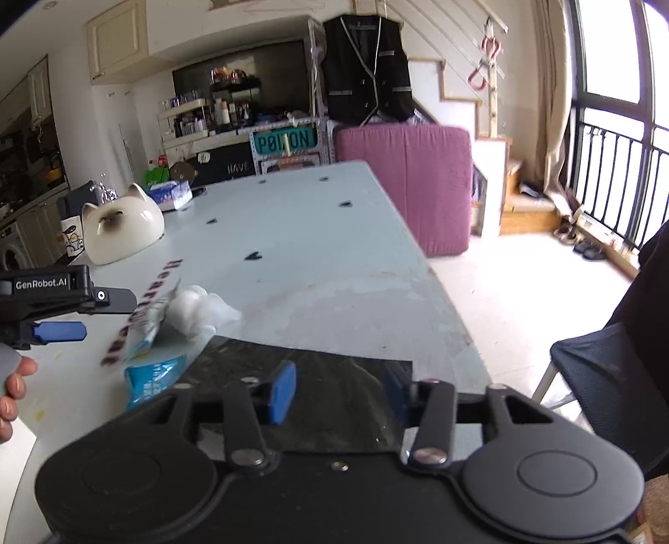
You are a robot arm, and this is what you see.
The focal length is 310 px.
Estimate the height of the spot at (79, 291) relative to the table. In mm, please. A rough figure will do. 114
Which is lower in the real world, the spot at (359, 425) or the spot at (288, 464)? spot at (359, 425)
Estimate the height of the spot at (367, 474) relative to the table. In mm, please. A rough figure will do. 113
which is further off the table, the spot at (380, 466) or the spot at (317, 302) spot at (380, 466)
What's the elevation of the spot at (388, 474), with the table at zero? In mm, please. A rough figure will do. 112
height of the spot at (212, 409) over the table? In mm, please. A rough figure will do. 100
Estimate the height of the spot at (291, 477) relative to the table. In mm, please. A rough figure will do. 114
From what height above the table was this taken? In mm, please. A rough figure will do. 176
